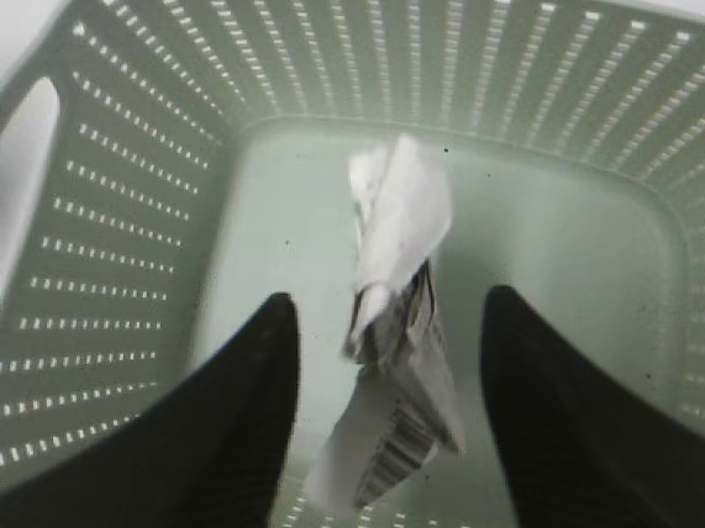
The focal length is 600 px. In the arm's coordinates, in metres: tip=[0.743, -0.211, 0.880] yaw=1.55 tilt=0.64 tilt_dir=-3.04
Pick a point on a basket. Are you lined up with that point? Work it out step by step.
Basket: pixel (494, 47)
Where the gripper would land if lowered straight down: (410, 335)
Offset right in the image ≈ 0.026 m
Offset up in the image ≈ 0.077 m
Image right, in the arm's axes = (cos(yaw), sin(yaw)) = (cos(1.55), sin(1.55)) = (0.021, 1.000)
Image up, in the arm's axes = (-sin(yaw), cos(yaw)) = (-1.000, 0.021)
Move = offset right × image right + offset up × image up = 0.026 × (0.021, 1.000) + 0.077 × (-1.000, 0.021) = (-0.076, 0.028) m
Target = tip + move = (0.743, -0.211) + (-0.076, 0.028) = (0.667, -0.183) m
Distance to move = √((-0.076)² + 0.028²) = 0.081 m
Lined up (within 0.02 m)? 0.081 ≥ 0.02, so no
